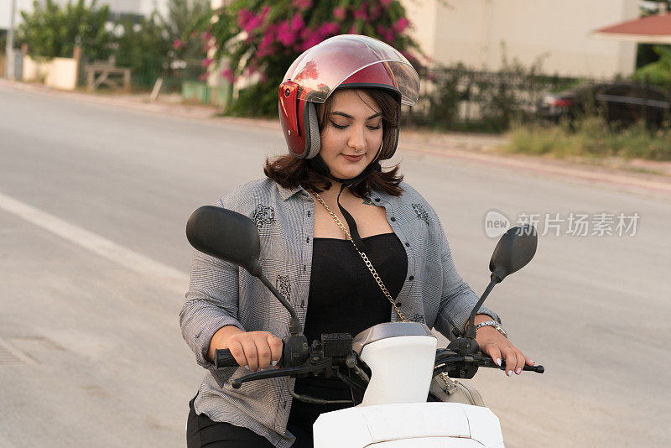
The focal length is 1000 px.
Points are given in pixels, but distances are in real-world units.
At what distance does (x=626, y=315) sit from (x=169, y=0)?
121 feet

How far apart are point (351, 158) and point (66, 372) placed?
2.96 m

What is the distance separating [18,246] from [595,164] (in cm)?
1157

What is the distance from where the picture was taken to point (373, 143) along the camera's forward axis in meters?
2.79

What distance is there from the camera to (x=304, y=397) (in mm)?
2436

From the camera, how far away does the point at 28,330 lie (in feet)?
19.2

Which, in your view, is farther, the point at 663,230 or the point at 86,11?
the point at 86,11

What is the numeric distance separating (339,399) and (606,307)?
15.9 ft

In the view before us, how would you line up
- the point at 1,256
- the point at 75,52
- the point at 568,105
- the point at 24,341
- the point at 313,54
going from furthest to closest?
1. the point at 75,52
2. the point at 568,105
3. the point at 1,256
4. the point at 24,341
5. the point at 313,54

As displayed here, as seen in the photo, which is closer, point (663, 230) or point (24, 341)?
point (24, 341)

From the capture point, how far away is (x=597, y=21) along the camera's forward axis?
30562mm

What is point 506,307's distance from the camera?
6.92m

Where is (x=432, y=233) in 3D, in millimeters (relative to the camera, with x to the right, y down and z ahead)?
(285, 28, 2945)

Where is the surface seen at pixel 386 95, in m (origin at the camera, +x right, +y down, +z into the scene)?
(0.14, -0.35, 2.72)

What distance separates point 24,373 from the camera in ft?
16.9

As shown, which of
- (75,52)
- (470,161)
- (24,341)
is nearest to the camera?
(24,341)

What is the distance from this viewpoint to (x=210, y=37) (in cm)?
2555

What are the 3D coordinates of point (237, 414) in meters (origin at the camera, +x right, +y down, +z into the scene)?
(-0.25, 0.49, 2.60)

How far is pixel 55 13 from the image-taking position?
130ft

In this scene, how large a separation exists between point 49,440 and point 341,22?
19.3 m

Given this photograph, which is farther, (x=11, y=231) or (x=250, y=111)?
(x=250, y=111)

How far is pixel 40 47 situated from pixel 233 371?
39.7 m

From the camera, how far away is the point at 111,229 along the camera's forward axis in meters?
8.92
